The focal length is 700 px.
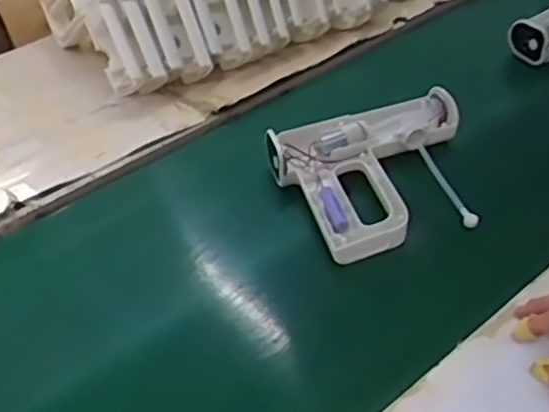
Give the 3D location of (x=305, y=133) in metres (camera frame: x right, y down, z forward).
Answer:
(0.034, -0.079, 0.762)

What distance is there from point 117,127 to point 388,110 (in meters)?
0.330

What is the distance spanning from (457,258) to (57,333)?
1.360 feet

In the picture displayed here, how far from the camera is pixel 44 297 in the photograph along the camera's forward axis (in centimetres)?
73.1

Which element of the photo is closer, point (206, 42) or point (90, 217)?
point (90, 217)

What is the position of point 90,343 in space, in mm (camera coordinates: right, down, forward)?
(-193, 144, 744)

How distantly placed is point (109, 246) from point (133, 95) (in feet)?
0.807

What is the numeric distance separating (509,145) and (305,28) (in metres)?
0.332

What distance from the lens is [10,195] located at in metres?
0.763

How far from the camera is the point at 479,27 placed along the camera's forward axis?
1015 mm

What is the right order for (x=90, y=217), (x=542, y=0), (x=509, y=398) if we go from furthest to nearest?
(x=542, y=0)
(x=90, y=217)
(x=509, y=398)

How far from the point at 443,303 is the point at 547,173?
20.4 centimetres

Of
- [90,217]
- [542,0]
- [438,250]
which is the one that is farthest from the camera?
[542,0]

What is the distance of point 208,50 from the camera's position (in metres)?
0.923

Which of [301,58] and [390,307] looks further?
[301,58]

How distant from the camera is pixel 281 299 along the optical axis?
743mm

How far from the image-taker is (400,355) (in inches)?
28.12

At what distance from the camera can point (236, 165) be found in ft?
2.583

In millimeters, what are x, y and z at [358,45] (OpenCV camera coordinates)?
(115, -219, 957)

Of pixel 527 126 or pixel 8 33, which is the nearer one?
pixel 527 126

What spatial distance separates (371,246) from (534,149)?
269 millimetres

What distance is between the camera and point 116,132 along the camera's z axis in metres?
0.857

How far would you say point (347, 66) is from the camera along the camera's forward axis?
0.955 metres
